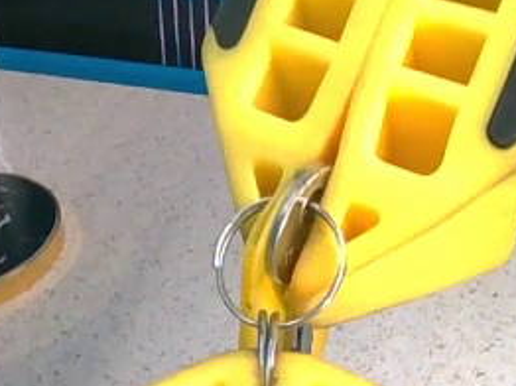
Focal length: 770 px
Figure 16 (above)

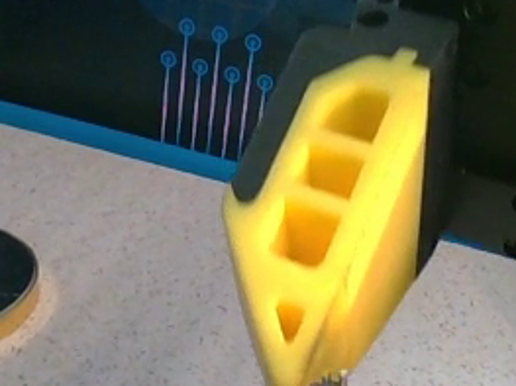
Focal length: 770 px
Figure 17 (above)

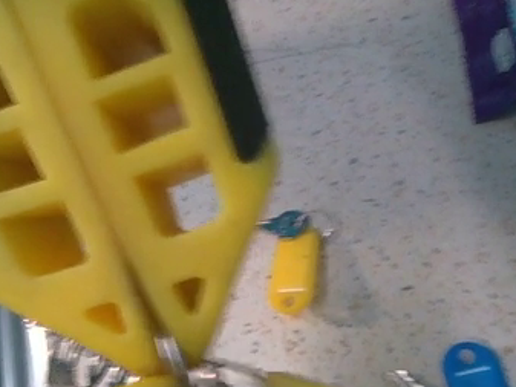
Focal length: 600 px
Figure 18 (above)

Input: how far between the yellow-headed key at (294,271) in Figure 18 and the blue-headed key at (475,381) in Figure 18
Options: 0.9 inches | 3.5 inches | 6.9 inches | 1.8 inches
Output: 3.5 inches
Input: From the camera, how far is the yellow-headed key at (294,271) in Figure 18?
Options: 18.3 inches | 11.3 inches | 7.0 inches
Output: 11.3 inches
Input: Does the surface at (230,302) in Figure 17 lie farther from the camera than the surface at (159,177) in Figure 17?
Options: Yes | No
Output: No
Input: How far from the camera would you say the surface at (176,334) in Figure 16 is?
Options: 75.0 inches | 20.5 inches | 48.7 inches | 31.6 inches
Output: 20.5 inches
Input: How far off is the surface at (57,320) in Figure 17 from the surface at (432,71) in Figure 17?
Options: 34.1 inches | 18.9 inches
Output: 18.9 inches
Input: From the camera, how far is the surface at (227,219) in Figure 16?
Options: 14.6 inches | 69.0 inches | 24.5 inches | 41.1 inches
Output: 24.5 inches
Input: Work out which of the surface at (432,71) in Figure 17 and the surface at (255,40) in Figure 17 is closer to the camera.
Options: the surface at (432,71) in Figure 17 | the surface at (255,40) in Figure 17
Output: the surface at (432,71) in Figure 17
